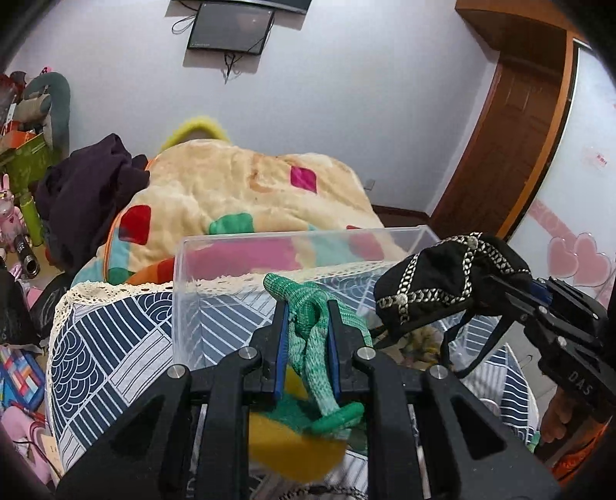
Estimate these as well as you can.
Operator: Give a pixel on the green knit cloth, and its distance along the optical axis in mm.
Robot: (313, 331), 100 mm
